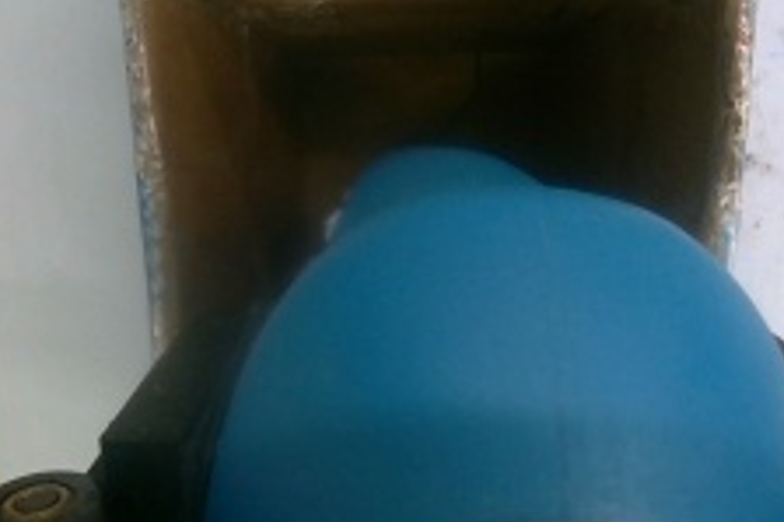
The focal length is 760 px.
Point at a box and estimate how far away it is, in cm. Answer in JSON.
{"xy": [386, 68], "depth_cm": 28.4}
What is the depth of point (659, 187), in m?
0.157
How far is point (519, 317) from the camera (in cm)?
7.3
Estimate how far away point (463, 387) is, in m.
0.069
